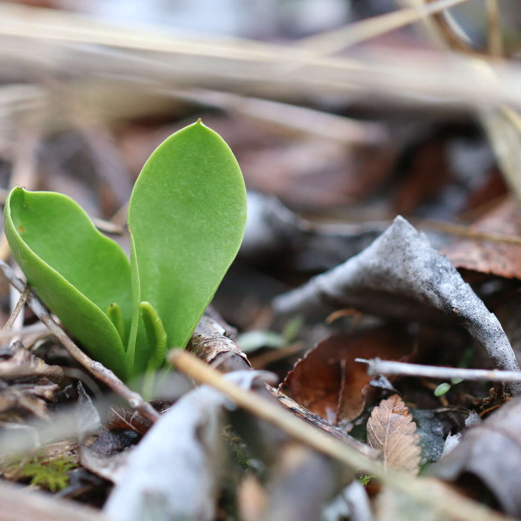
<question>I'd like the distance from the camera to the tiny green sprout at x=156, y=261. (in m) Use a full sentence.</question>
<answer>The distance between the camera and the tiny green sprout at x=156, y=261 comes out to 0.141m.</answer>
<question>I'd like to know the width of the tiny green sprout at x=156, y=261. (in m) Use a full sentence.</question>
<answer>The estimated width of the tiny green sprout at x=156, y=261 is 0.038m.</answer>
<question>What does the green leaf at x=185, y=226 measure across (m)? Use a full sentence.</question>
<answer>The true width of the green leaf at x=185, y=226 is 0.018m.</answer>
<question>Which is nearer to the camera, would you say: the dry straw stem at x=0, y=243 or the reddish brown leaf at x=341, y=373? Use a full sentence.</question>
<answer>Out of the dry straw stem at x=0, y=243 and the reddish brown leaf at x=341, y=373, closest to the camera is the reddish brown leaf.</answer>
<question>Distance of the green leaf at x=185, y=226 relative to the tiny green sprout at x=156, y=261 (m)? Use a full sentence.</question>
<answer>Measured in 3D, the distance from the tiny green sprout at x=156, y=261 to the green leaf at x=185, y=226 is 0.008m.</answer>
